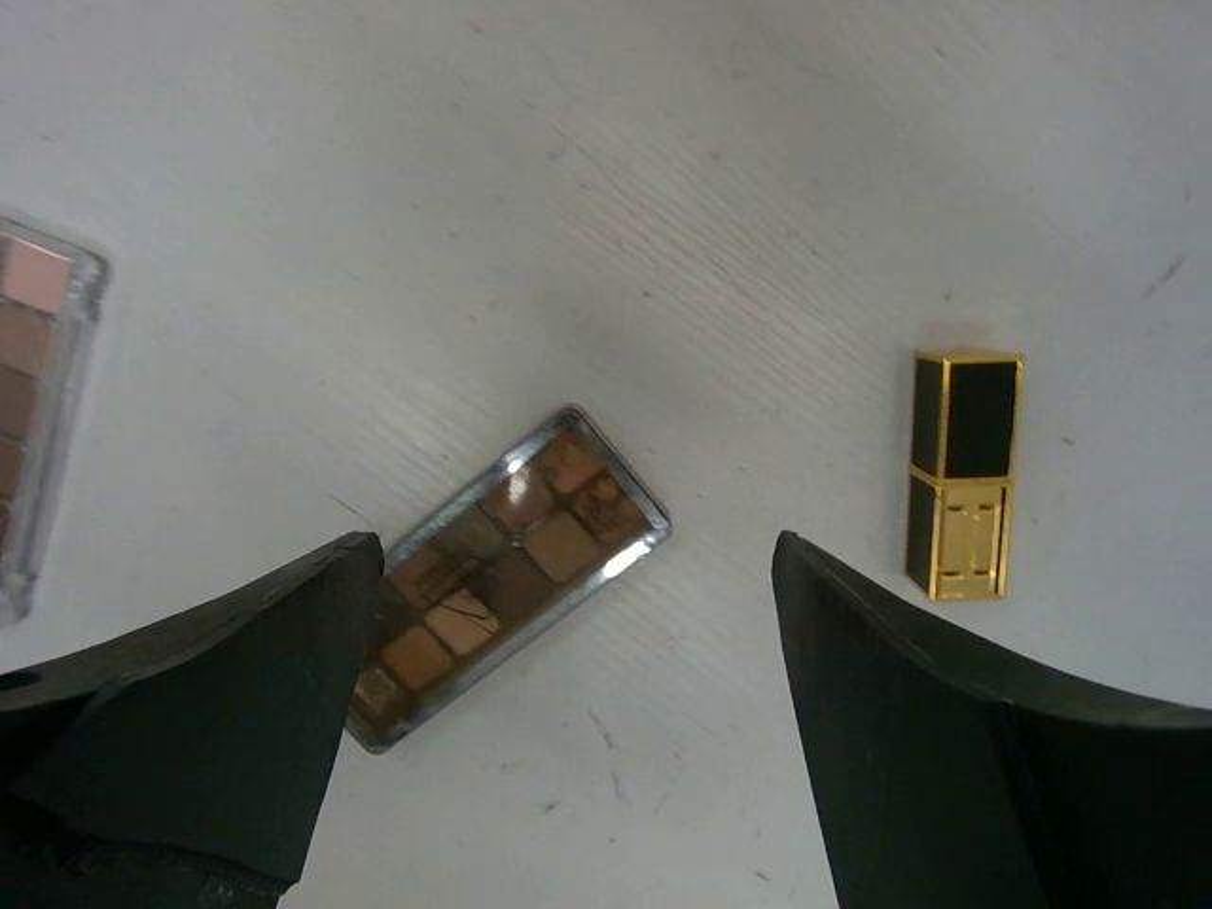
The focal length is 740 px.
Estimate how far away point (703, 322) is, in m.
0.226
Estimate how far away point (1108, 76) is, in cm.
20.9
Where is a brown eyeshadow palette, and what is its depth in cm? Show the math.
Position in the image: (557, 519)
Endpoints: (430, 519), (524, 644)
Size in the image = √((524 - 430)² + (644 - 519)²) = 156 px
Actual size ≈ 5.2 cm
Depth = focal length · actual size / size in the image = 740 · 5.2 / 156 = 24.7 cm
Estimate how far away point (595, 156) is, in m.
0.216
